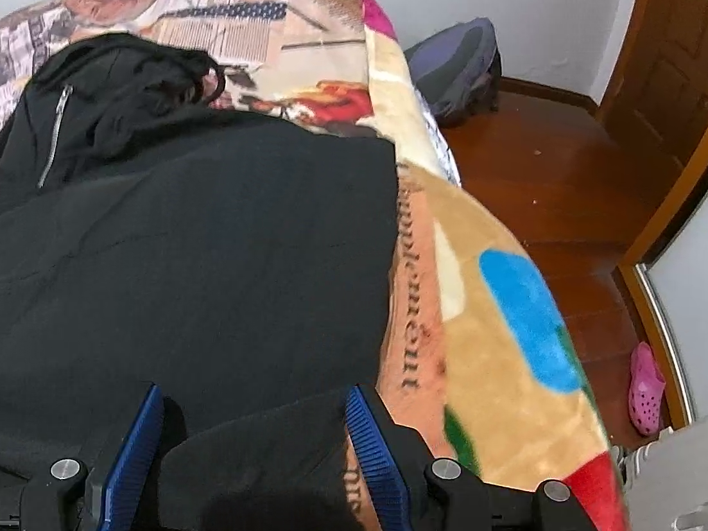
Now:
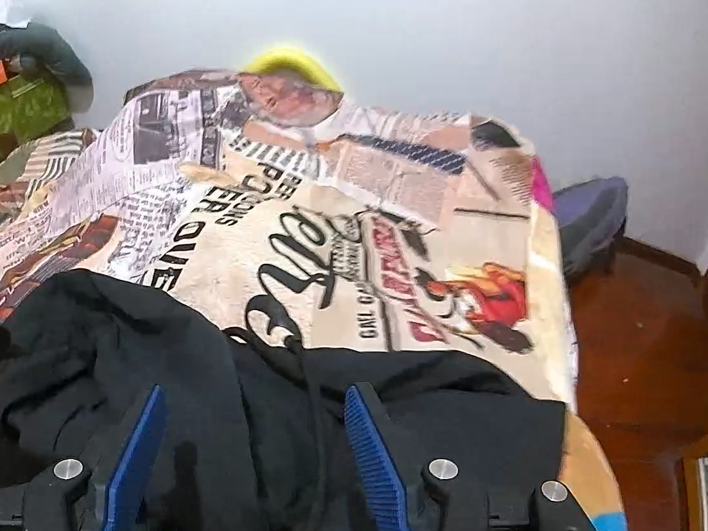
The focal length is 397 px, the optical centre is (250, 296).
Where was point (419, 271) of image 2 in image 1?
[243, 97]
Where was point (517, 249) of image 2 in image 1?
[355, 66]
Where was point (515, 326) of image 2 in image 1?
[358, 122]
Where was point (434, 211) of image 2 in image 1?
[260, 53]
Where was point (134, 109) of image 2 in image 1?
out of view
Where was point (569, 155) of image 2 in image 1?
[427, 7]
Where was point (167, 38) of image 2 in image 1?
out of view
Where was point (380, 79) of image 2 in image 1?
out of view
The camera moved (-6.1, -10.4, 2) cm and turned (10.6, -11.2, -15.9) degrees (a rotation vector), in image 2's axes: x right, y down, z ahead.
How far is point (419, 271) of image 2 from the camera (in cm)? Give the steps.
Same point in image 1: (243, 97)
Lens distortion: too large to triangulate
Depth by eye ≈ 41.9 cm
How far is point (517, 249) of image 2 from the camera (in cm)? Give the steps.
Same point in image 1: (355, 66)
Lens distortion: too large to triangulate
Depth by eye ≈ 46.6 cm
